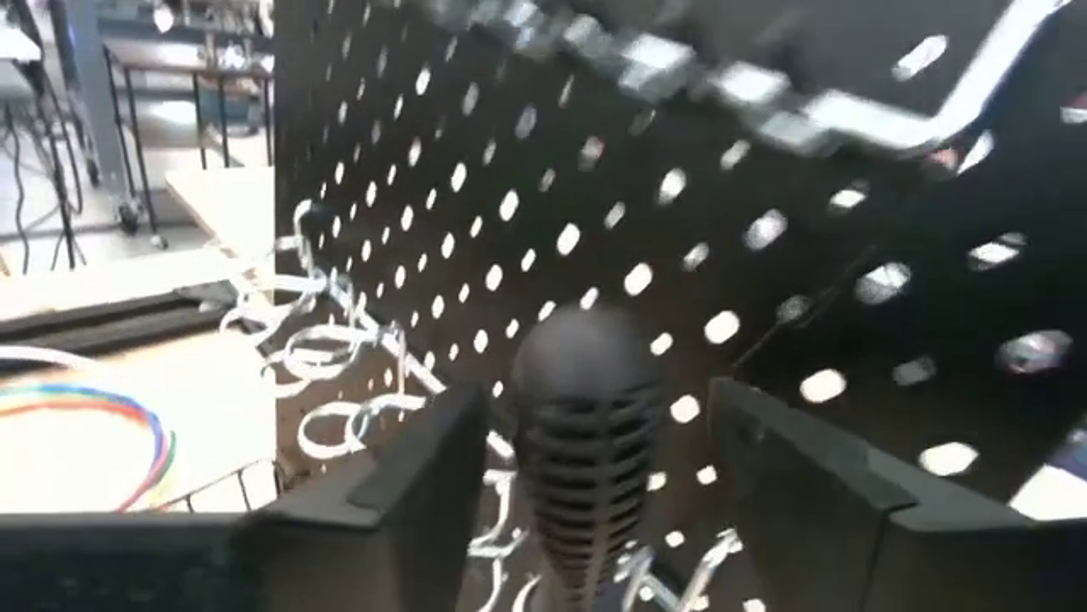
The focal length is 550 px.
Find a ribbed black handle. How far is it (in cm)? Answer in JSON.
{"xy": [586, 376], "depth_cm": 8.1}
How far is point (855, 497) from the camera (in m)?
0.063
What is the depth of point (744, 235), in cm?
12.1
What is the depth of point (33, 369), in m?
0.494
